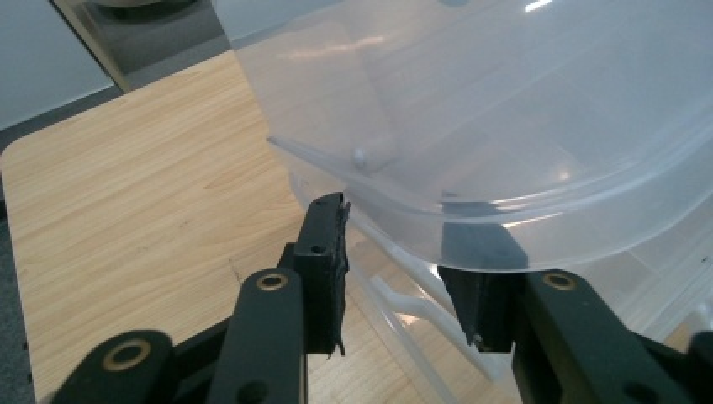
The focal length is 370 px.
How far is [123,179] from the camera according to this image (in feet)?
1.12

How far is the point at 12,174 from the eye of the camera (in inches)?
13.93

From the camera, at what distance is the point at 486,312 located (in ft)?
0.26

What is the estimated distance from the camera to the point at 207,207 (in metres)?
0.32

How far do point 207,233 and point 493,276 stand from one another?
0.909 feet

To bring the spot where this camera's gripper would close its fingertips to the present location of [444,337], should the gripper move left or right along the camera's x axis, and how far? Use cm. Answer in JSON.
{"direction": "right", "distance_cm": 5.1}

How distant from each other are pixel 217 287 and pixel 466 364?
18.9 cm

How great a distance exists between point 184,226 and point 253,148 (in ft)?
0.32

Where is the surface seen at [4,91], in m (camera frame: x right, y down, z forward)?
(-1.058, -0.331, 1.089)

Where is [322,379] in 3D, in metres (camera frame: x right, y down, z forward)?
(-0.023, 0.118, 0.241)

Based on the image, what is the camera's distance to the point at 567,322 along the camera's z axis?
0.06 meters

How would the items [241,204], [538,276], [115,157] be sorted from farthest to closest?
1. [115,157]
2. [241,204]
3. [538,276]

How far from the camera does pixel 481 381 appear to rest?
0.775 ft

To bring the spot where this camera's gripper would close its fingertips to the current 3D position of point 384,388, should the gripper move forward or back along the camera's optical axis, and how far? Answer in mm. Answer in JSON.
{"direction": "forward", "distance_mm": 123}

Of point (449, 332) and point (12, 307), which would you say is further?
point (12, 307)

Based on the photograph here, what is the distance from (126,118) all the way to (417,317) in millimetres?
361

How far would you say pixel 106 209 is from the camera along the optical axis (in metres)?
0.33

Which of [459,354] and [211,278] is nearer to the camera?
[459,354]

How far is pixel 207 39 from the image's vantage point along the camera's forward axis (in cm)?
147.3

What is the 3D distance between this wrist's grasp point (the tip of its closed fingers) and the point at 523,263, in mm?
45

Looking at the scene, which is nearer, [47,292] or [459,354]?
[459,354]

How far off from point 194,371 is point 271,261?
0.23m

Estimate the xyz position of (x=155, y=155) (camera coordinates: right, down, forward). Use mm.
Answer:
(-199, -46, 358)

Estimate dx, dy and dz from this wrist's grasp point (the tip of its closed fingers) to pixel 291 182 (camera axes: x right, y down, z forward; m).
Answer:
(-0.069, -0.025, 0.216)

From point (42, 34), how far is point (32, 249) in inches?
43.87

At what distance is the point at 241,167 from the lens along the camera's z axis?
34.4 centimetres

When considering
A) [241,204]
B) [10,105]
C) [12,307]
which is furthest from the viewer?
[10,105]
